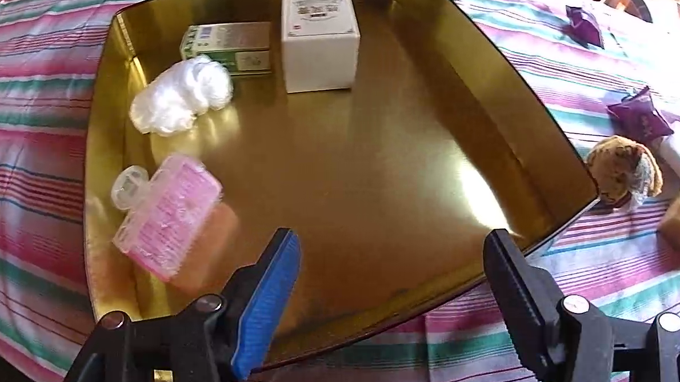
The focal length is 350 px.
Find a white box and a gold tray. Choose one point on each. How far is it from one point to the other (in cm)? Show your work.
White box: pixel (319, 37), depth ≈ 21.9 cm
Gold tray: pixel (525, 105), depth ≈ 22.8 cm
Offset across the image ≈ 14.5 cm
Depth offset = 22.8 - 21.9 = 0.9 cm
Total distance = sqrt(offset across the image^2 + depth offset^2) = sqrt(14.5^2 + 0.9^2) = 14.5 cm
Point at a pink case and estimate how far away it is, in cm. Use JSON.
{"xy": [168, 216], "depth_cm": 14.6}
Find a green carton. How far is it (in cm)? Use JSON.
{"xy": [227, 40], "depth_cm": 23.2}
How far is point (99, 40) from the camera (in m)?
0.25
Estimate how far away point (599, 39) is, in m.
0.39
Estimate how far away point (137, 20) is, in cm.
22.2
